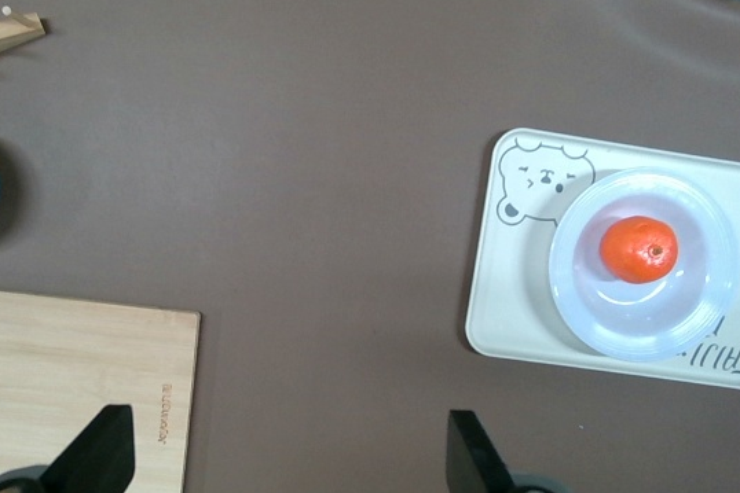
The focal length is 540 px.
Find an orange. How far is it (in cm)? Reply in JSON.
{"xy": [640, 246], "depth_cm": 57.5}
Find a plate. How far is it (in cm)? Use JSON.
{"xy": [660, 317], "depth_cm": 63.4}
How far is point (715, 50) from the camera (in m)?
0.63
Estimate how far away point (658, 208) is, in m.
0.63
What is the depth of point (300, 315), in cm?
61.9
